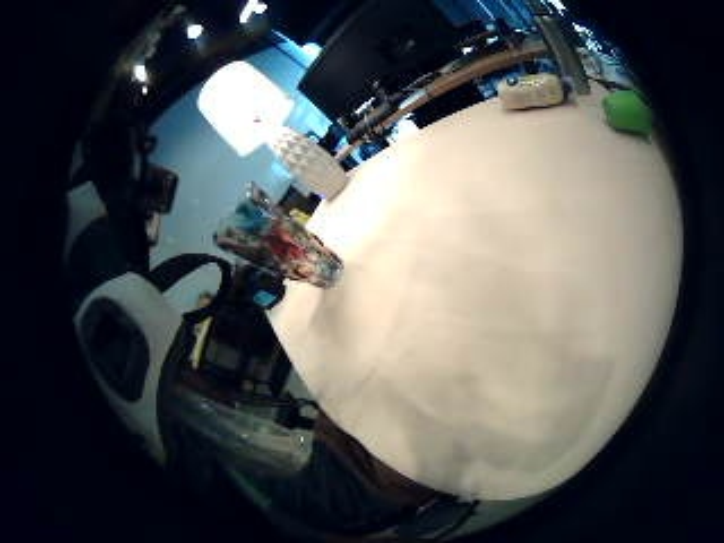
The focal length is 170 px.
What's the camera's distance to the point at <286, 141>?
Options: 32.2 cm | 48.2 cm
32.2 cm

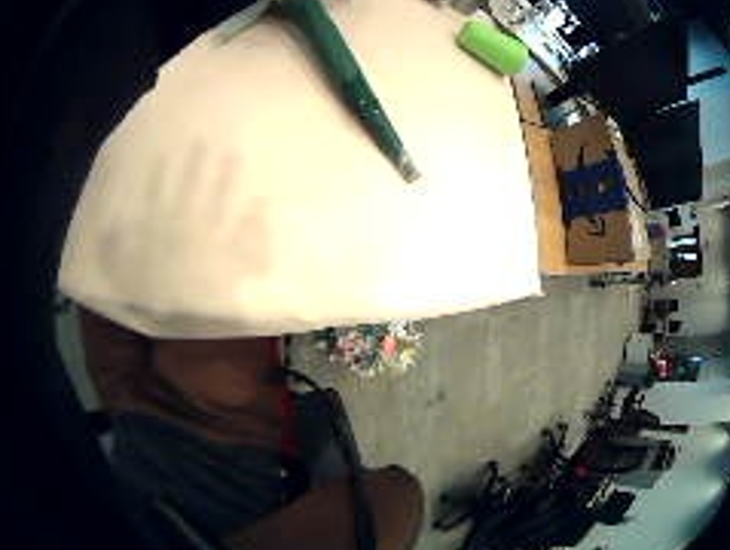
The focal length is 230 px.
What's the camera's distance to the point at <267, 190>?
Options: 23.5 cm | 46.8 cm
23.5 cm

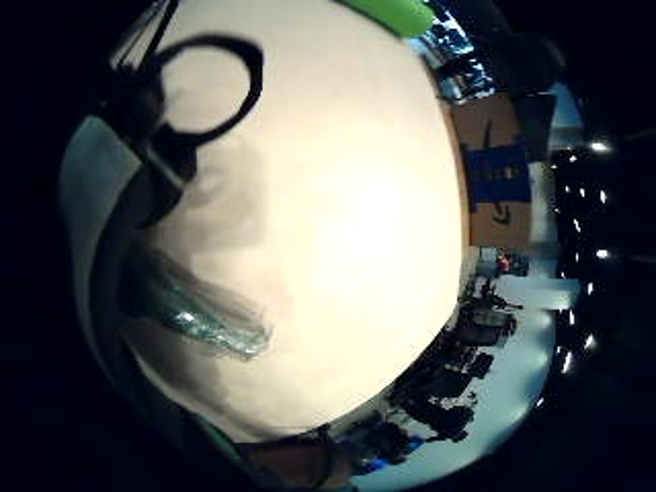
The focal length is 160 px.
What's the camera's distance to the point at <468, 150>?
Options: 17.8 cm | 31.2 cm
31.2 cm

